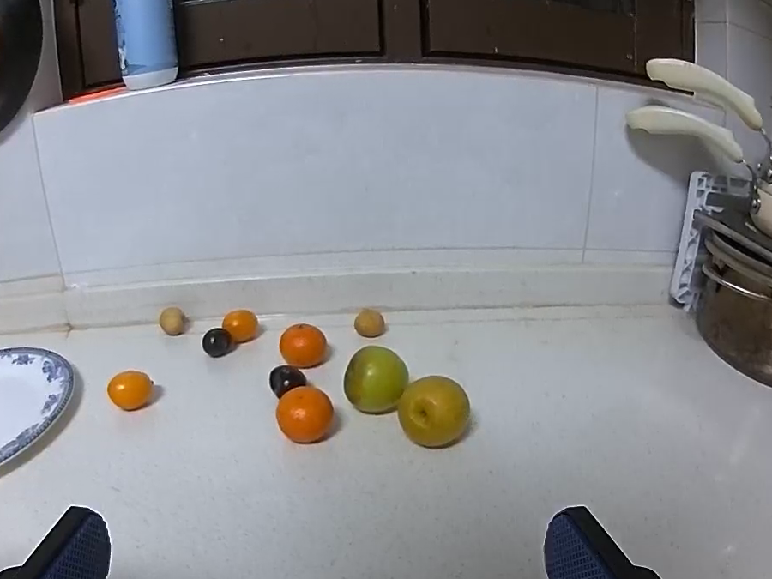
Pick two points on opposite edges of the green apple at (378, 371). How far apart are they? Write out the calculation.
Real span ≈ 4.9 cm
Edges: (359, 410), (389, 349)
Span in the image = √((389 − 359)² + (410 − 349)²) = 68 px
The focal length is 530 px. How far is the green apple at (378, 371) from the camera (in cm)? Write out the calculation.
Distance from the camera = focal length × real span ÷ span in the image = 530 × 4.9 ÷ 68 = 38.2 cm
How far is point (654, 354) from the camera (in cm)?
45.0
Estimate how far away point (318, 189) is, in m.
0.503
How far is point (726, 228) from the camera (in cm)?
41.3
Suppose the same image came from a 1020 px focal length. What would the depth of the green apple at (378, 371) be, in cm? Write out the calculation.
Distance from the camera = focal length × real span ÷ span in the image = 1020 × 4.9 ÷ 68 = 73.5 cm
